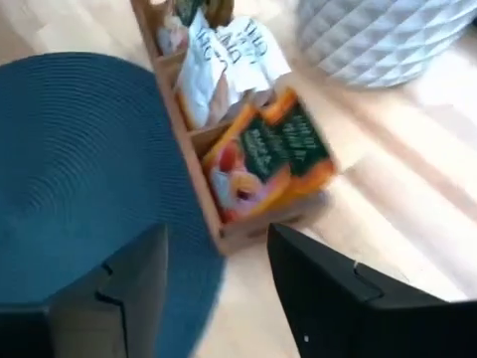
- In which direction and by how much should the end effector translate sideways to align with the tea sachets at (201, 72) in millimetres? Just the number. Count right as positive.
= -4
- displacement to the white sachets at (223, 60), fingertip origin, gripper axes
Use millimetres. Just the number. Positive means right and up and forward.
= (11, 55, 146)
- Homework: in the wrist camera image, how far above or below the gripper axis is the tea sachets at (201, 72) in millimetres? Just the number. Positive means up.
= 47
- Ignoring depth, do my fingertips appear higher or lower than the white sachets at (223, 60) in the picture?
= lower
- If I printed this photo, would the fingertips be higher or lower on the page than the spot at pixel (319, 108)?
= lower
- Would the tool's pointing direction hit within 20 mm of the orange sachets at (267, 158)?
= no
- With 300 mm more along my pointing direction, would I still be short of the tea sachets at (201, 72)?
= no
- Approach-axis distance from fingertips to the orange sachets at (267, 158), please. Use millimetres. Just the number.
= 102
